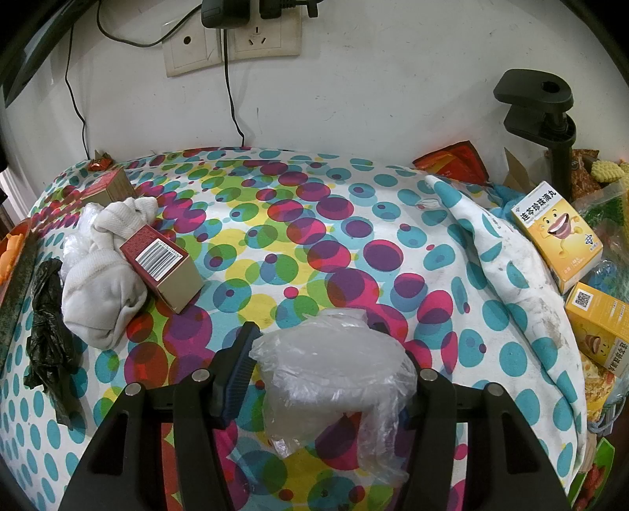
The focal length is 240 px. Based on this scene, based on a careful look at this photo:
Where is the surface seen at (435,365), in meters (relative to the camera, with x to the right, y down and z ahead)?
(0.057, 0.047, 0.097)

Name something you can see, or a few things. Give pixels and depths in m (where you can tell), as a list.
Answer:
- crumpled clear plastic bag (334,377)
- black clamp post (550,117)
- dotted tablecloth (314,244): 0.167 m

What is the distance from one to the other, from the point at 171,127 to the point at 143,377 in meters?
0.313

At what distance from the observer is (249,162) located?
9.63 inches

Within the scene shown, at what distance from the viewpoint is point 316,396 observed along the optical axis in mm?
75

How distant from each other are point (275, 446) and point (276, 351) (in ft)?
0.161

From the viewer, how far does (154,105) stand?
0.223 m

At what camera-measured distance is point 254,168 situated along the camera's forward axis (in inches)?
9.26

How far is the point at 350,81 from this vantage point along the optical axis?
0.188m

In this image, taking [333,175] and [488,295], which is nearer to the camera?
[488,295]

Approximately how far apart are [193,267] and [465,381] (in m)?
0.169

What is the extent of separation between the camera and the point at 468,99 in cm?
16.6

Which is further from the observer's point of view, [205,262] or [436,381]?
[205,262]

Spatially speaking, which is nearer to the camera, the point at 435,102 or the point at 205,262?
the point at 205,262

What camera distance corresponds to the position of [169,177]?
0.776 feet

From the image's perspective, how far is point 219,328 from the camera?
12.7 cm

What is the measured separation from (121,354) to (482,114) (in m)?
0.379

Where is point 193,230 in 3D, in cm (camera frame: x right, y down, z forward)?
(-9.8, -2.9, 17.8)
